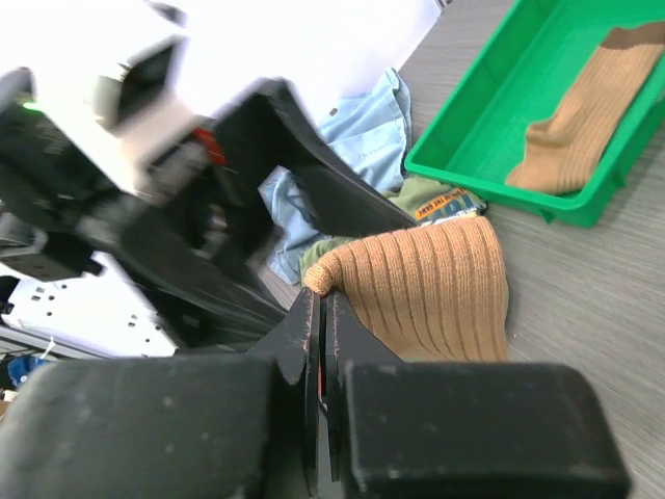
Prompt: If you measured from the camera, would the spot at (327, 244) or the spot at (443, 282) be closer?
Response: The spot at (443, 282).

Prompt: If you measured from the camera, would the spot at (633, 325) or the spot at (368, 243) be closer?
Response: The spot at (368, 243).

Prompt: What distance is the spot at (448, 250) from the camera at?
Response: 14.1cm.

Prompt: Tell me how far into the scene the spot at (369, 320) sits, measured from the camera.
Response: 14.4cm.

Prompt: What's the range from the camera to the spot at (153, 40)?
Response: 15.5cm.

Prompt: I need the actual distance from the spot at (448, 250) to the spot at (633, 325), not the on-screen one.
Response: 29.7cm.

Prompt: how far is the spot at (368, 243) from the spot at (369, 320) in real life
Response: 2.7cm.

